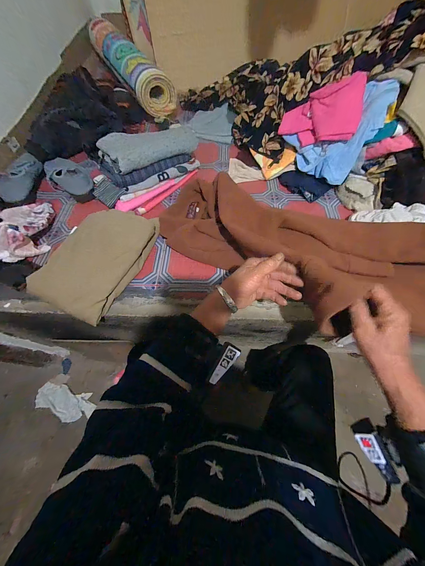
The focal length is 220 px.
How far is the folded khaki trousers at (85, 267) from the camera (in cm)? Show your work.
Endpoints: (133, 212), (56, 309)
Actual size ≈ 30.6 cm
Size in the image = √((133 − 56)² + (309 − 212)²) = 124 px
Depth = focal length × actual size ÷ size in the image = 220 × 30.6 ÷ 124 = 54.3 cm
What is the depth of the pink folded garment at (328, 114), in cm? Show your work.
Endpoints: (277, 131), (364, 93)
Actual size ≈ 26.7 cm
Size in the image = √((364 − 277)² + (131 − 93)²) = 95 px
Depth = focal length × actual size ÷ size in the image = 220 × 26.7 ÷ 95 = 61.8 cm
